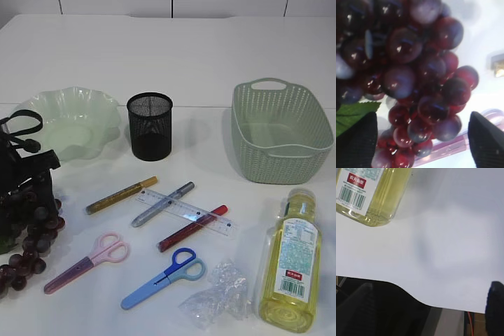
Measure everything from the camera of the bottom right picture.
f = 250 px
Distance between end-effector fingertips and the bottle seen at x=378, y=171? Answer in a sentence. Distance is 146 mm.
